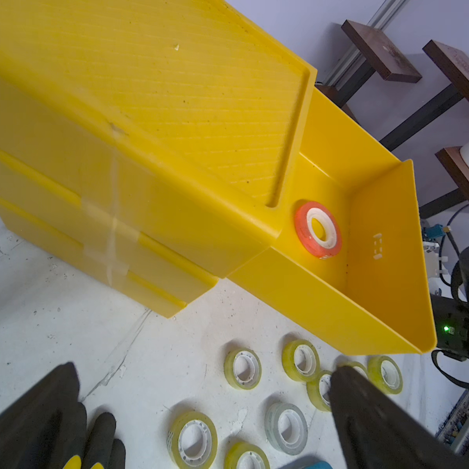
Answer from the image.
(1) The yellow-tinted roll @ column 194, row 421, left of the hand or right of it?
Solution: left
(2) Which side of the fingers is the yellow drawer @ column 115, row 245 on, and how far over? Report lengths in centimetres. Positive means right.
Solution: -7.2
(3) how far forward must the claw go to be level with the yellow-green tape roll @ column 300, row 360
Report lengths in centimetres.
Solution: 18.4
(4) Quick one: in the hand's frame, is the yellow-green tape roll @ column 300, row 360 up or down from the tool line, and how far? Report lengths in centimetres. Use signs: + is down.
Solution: +22.2
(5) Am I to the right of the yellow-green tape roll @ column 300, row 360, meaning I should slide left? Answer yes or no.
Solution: no
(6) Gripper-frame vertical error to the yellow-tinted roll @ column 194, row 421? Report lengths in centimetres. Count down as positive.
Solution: +19.8
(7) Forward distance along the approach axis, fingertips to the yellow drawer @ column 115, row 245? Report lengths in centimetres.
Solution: 11.8
